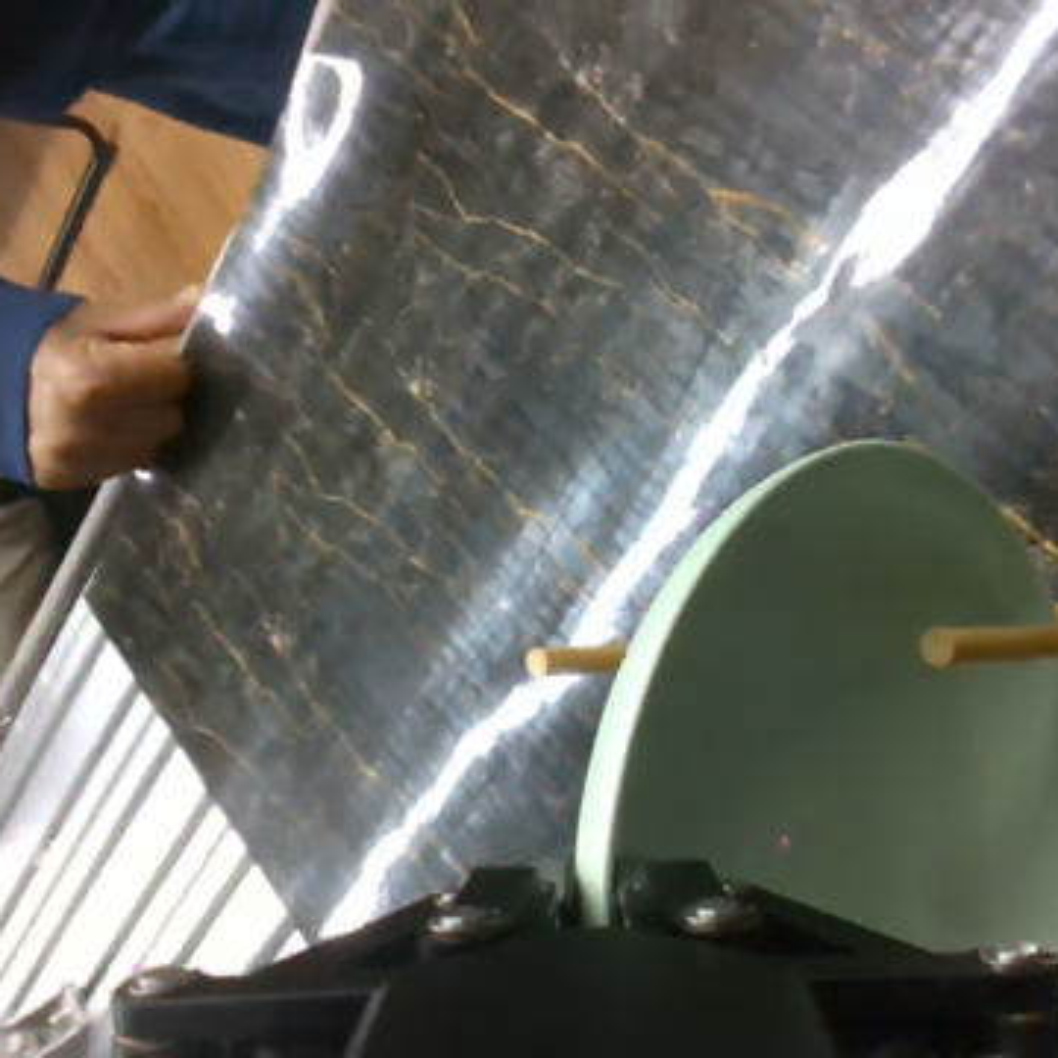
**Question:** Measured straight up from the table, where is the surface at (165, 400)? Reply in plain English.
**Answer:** It's 2.0 cm up.

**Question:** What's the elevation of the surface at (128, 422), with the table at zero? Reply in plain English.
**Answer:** Its height is 3.5 cm.

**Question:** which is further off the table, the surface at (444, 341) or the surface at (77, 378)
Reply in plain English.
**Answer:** The surface at (77, 378) is higher.

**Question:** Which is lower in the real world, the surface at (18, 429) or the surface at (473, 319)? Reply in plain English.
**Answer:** The surface at (473, 319) is lower.

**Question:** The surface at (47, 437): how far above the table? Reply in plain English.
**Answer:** It's 6.5 cm up.

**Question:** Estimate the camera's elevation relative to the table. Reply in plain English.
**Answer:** It's 39.9 cm up.

